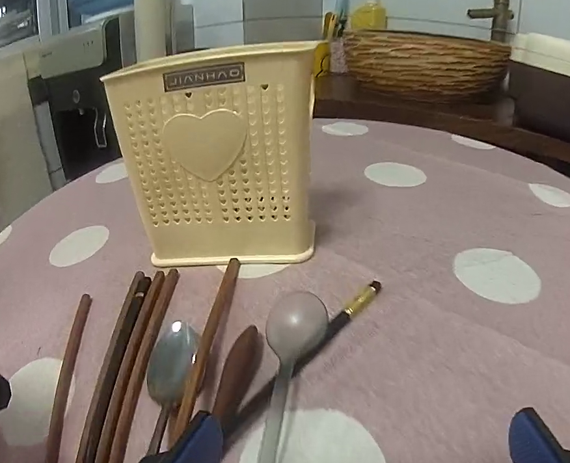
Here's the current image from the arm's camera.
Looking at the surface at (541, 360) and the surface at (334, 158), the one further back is the surface at (334, 158).
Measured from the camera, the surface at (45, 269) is 0.34 metres away.
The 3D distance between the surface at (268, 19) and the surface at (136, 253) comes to 0.85 metres.
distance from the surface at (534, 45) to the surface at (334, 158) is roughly 0.43 metres
